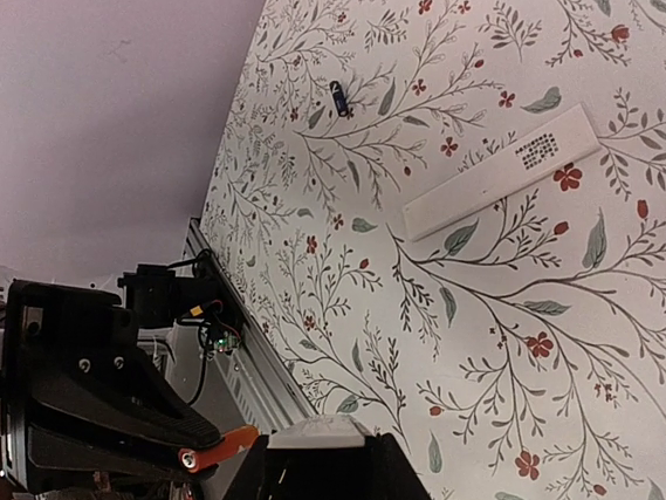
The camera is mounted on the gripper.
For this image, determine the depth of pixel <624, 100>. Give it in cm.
Roughly 16.6 centimeters
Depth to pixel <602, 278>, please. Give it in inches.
Roughly 7.0 inches
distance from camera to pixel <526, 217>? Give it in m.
Roughly 0.218 meters
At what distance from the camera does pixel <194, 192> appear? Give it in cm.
Roughly 71.7 centimeters
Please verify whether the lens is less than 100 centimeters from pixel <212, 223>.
Yes
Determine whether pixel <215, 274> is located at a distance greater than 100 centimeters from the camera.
No
